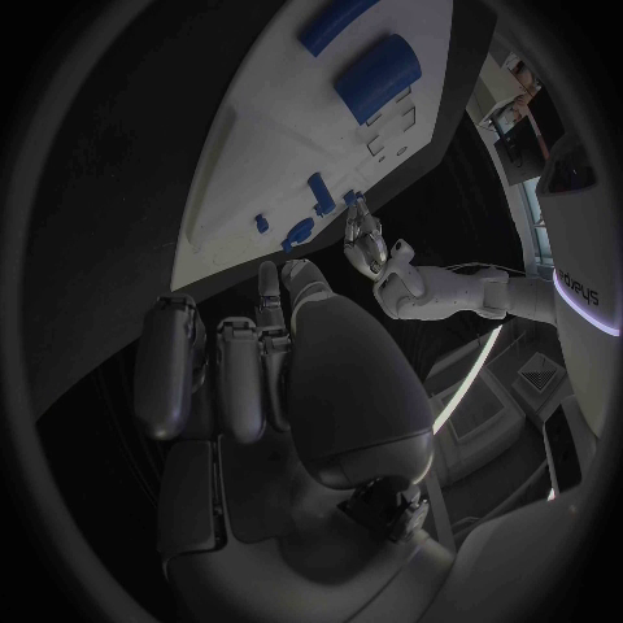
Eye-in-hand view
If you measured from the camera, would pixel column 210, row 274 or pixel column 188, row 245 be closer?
Pixel column 188, row 245.
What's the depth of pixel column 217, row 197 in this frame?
11.1 cm.
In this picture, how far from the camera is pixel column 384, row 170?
28.9 cm.
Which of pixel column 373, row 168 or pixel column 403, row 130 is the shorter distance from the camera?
Pixel column 403, row 130.
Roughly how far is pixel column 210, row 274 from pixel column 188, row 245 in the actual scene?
9.8 cm.
